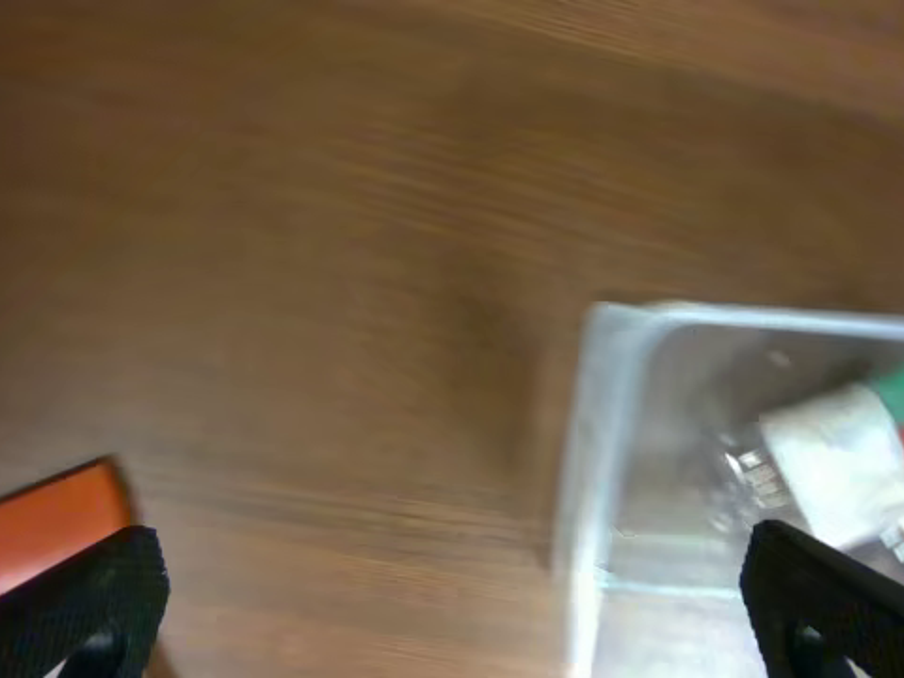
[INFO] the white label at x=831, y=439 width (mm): 53
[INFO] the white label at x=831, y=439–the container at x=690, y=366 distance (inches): 2.8
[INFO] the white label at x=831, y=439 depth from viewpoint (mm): 284
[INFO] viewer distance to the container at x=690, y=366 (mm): 320
